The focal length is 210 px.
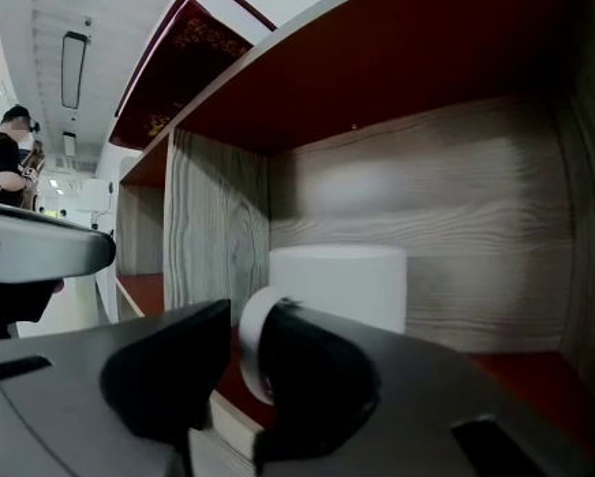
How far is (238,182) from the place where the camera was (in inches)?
8.49

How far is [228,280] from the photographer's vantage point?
0.209 meters

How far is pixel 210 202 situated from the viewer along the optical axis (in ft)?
0.613

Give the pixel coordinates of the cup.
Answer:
(337, 287)

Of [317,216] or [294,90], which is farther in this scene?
[317,216]

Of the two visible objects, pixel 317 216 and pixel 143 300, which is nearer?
pixel 317 216

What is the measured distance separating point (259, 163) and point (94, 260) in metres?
0.206

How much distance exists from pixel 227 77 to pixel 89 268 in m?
0.151

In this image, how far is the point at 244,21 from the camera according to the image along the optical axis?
0.084m

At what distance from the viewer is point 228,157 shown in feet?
0.663

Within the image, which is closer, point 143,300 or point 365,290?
point 365,290

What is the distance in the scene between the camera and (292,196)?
0.787 ft

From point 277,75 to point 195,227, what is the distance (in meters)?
0.144

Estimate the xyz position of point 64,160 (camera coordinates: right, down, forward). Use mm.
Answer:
(-4660, -1413, 2320)

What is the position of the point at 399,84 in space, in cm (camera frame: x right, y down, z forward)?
(7.6, -10.2, 11.7)

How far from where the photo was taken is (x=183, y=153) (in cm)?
15.8

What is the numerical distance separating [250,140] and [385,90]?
0.449 ft

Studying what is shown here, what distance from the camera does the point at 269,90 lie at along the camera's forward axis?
0.119m
